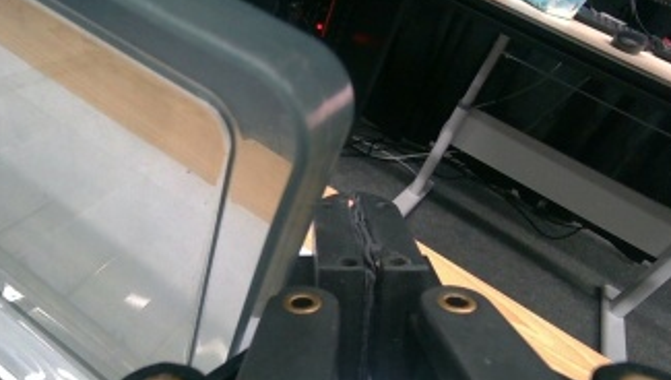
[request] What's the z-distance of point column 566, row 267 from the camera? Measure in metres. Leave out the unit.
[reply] 1.629
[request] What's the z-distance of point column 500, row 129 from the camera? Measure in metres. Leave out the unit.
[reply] 1.465
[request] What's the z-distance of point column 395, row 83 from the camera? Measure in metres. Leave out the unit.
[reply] 1.821
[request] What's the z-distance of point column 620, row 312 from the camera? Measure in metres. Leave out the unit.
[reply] 1.423
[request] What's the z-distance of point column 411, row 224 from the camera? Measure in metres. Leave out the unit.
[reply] 1.505
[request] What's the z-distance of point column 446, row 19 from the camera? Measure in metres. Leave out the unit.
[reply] 1.658
